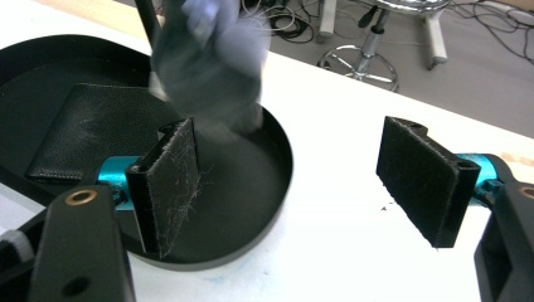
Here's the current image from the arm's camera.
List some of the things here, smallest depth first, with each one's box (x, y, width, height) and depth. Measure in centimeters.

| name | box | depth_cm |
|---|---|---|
| black leather wallet | [26, 83, 154, 101] | 22.9 |
| black round tray | [0, 35, 292, 236] | 23.1 |

